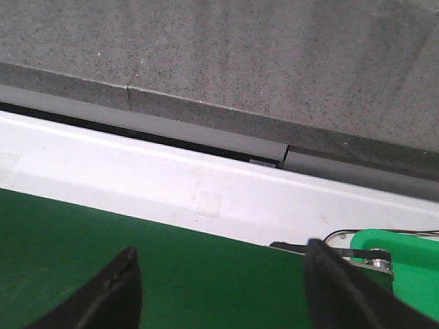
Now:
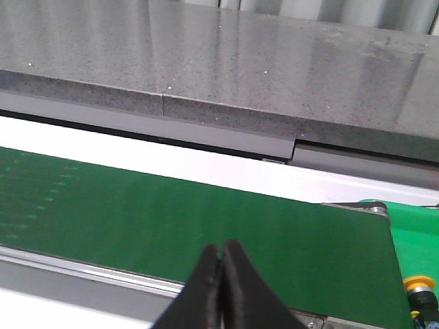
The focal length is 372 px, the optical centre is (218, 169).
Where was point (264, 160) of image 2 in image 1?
[251, 162]
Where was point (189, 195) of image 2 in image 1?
[155, 247]
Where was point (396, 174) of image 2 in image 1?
[402, 185]
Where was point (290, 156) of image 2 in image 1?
[281, 159]
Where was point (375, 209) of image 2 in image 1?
[378, 263]
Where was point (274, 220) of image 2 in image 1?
[256, 285]
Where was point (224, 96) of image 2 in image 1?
[205, 89]
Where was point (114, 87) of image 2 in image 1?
[66, 75]
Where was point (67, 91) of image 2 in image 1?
[8, 75]
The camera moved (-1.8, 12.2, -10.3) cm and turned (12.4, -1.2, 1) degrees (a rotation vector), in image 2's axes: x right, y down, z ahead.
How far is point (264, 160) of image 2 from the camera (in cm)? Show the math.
Same point in image 1: (251, 162)
Lens distortion: small
Without the rotation = (251, 162) rotated by (-12.4, 1.2, -1) degrees = (260, 243)
Shift in y = 243 − 160 = 83 px
Pixels from centre = 243 − 169 = 74 px
Depth = (focal length × move down − pixels from centre × move ahead) ÷ shift = (372 × 12.2 − 74 × (-10.3)) ÷ 83 = (4538.4 − (-762.2)) ÷ 83 = 5300.6 ÷ 83 = 63.9 cm
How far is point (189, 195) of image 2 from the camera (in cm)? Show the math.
Same point in image 1: (155, 247)
Lens distortion: small
Without the rotation = (155, 247) rotated by (-12.4, 1.2, -1) degrees = (161, 337)
Shift in y = 337 − 195 = 142 px
Pixels from centre = 337 − 169 = 168 px
Depth = (focal length × move down − pixels from centre × move ahead) ÷ shift = (372 × 12.2 − 168 × (-10.3)) ÷ 142 = (4538.4 − (-1730.4)) ÷ 142 = 6268.8 ÷ 142 = 44.1 cm
